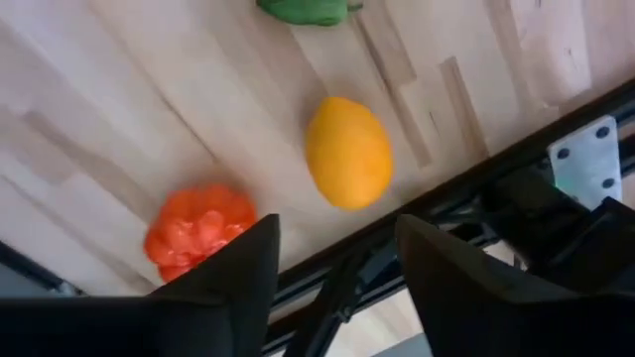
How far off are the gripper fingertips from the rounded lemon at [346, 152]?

Looks like 8.9 cm.

